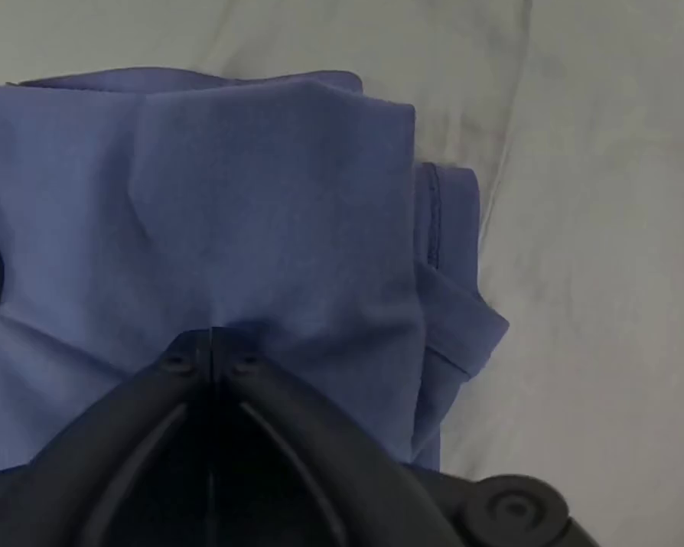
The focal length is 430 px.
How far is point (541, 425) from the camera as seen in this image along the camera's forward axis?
127mm

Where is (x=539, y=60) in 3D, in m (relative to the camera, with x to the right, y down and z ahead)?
(0.084, -0.075, 0.151)

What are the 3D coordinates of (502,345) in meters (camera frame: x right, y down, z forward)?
(0.050, 0.024, 0.132)

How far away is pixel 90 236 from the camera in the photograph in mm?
113

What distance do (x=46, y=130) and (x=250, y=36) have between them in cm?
9.1

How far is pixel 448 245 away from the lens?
0.421 ft

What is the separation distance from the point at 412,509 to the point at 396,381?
0.054 meters

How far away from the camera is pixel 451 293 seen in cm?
12.2

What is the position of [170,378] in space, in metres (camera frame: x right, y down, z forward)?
(-0.033, 0.023, 0.084)

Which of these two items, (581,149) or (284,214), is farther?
(581,149)

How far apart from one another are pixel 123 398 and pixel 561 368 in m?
0.123

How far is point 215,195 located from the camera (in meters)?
0.109

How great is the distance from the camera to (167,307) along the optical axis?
0.116 metres

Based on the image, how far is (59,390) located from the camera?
11.6 cm

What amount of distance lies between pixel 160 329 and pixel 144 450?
0.057m

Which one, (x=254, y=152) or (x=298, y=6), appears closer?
(x=254, y=152)

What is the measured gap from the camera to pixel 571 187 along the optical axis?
14.1 centimetres

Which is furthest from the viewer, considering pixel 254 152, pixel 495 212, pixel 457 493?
pixel 495 212

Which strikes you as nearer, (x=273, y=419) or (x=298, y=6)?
(x=273, y=419)

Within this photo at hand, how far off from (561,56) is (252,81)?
0.126 metres

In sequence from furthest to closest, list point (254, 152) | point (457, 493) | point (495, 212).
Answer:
1. point (495, 212)
2. point (254, 152)
3. point (457, 493)

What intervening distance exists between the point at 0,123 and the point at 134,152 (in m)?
0.061

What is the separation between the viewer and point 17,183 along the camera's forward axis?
0.380 feet
